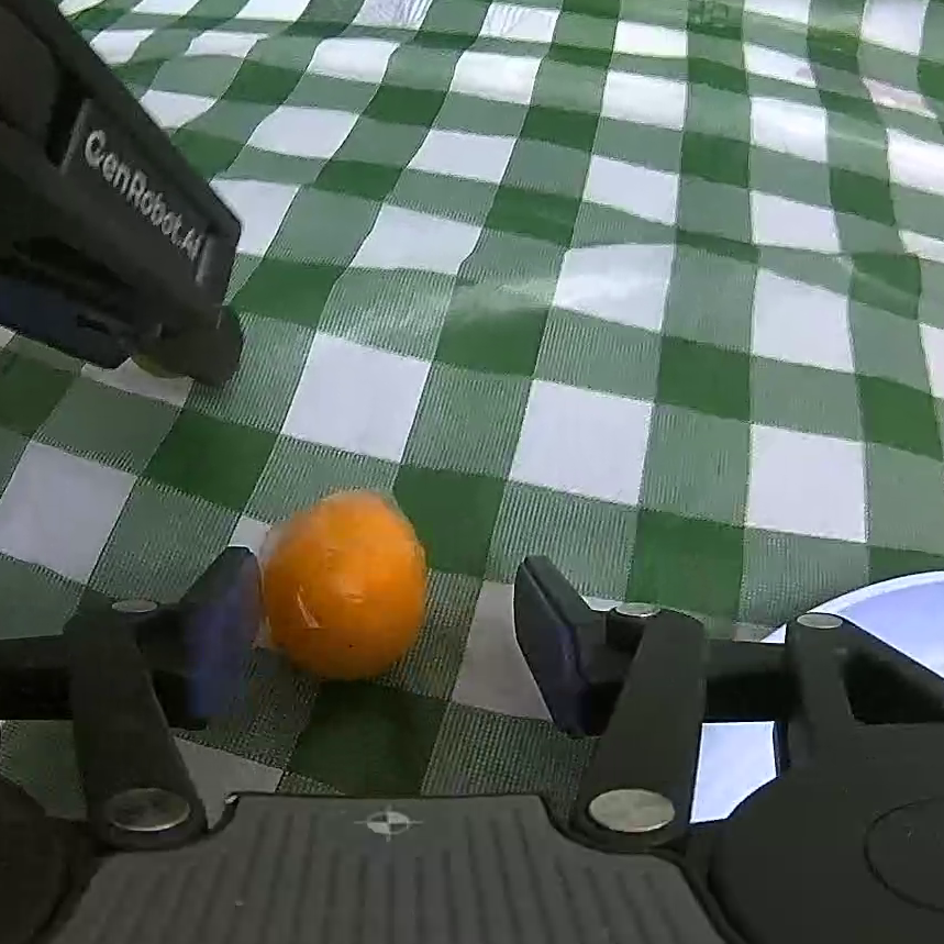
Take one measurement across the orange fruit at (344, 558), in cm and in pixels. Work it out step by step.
Real size ≈ 3.4 cm
Edges: (344, 491), (344, 678)
Apparent size = 678 − 491 = 187 px
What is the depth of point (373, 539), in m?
0.139
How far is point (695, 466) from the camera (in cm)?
19.7
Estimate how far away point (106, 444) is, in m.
0.206
